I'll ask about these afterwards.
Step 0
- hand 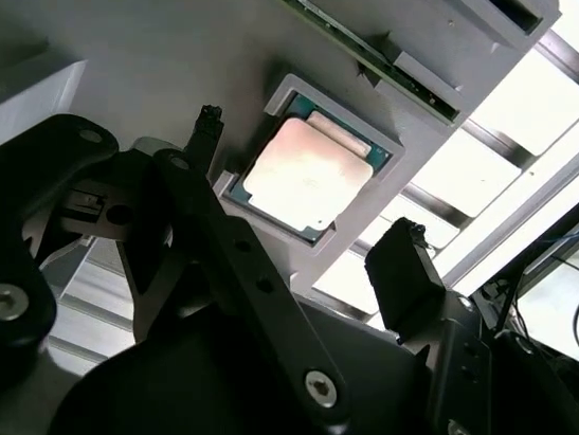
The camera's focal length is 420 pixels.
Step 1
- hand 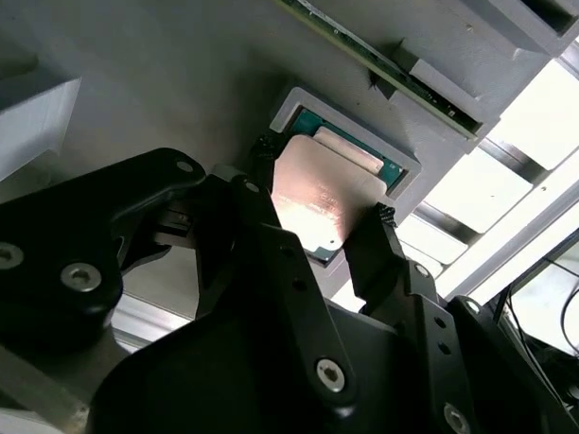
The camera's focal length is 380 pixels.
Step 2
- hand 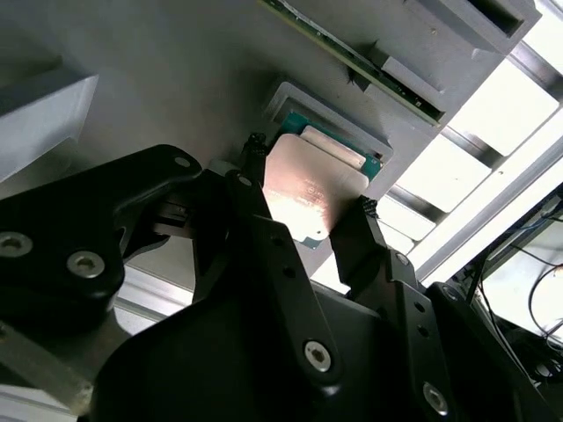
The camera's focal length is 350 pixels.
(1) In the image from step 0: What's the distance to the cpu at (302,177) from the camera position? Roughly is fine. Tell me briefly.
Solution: About 0.17 m from the camera.
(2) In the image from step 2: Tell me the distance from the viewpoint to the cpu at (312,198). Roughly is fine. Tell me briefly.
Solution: That's 0.15 m.
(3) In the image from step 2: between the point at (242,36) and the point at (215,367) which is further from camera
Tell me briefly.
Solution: The point at (242,36) sits farther back.
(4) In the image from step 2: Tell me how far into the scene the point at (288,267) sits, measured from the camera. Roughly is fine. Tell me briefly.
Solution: Estimated at 0.08 m.
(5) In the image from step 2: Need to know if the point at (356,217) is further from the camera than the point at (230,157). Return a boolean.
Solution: false
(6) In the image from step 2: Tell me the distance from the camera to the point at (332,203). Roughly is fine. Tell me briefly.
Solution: 0.15 m or so.
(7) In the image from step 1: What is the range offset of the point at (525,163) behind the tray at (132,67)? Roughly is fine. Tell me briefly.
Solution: Around 0.03 m, I think.
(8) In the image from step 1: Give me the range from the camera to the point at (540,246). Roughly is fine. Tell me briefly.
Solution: Roughly 0.18 m from the viewpoint.
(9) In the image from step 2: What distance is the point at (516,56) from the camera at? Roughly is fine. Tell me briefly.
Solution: Its depth is about 0.15 m.
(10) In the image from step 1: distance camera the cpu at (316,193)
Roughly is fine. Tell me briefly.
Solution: It's about 0.14 m away.
